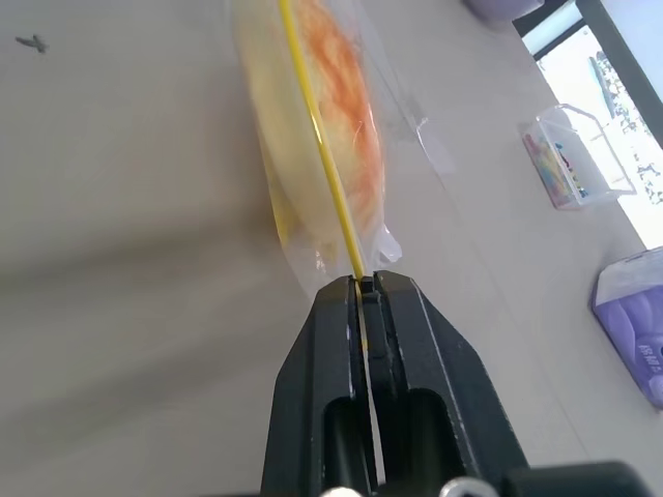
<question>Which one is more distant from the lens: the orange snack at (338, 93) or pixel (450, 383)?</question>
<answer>the orange snack at (338, 93)</answer>
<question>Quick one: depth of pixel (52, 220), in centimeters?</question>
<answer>12.0 centimeters</answer>
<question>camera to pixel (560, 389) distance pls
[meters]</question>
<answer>0.290 meters</answer>
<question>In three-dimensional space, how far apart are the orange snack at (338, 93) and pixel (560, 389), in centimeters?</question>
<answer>28.2 centimeters</answer>
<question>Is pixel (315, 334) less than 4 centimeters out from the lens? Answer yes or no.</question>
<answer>no</answer>
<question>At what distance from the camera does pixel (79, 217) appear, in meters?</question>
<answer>0.125 meters</answer>
